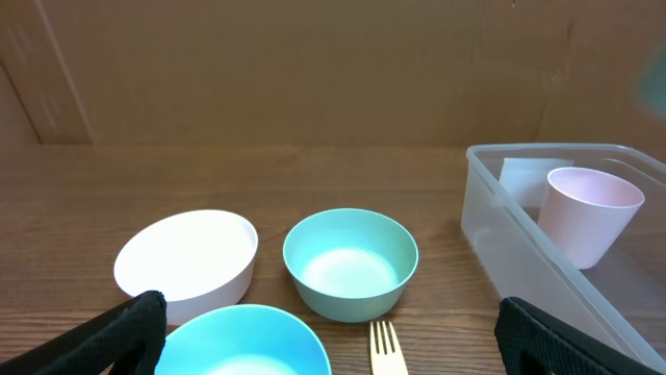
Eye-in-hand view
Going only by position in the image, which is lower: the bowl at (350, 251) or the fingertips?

the fingertips

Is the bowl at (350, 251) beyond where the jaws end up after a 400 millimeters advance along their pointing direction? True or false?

false

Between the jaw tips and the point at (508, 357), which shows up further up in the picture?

the jaw tips

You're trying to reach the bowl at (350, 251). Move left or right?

right

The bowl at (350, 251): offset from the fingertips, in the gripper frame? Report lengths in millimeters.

17 millimeters to the right; 143 millimeters down; 219 millimeters forward

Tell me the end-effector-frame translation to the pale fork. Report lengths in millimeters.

41 millimeters to the right; 156 millimeters down; 101 millimeters forward

